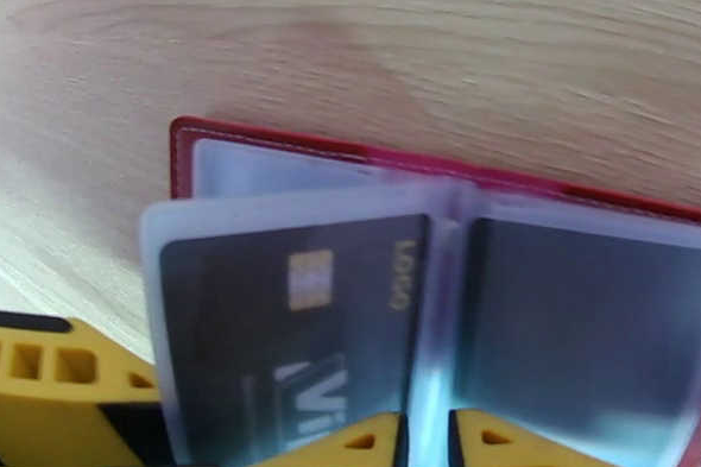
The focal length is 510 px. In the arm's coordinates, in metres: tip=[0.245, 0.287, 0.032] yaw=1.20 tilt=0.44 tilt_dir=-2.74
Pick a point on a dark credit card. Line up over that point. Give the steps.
Dark credit card: at (291, 323)
Going straight down, the gripper lands at: (457, 385)
Gap right in the image ≈ -0.022 m
Gap up in the image ≈ 0.025 m
Image right, in the arm's axes = (cos(yaw), sin(yaw)) = (cos(1.20), sin(1.20)) = (0.362, 0.932)
Image up, in the arm's axes = (-sin(yaw), cos(yaw)) = (-0.932, 0.362)
Move = gap right × image right + gap up × image up = -0.022 × (0.362, 0.932) + 0.025 × (-0.932, 0.362) = (-0.031, -0.011) m
Goal = tip + move = (0.245, 0.287) + (-0.031, -0.011) = (0.214, 0.276) m
Distance to move = √((-0.031)² + (-0.011)²) = 0.033 m
Lined up before moving (within 0.02 m)? 0.033 ≥ 0.02, so no
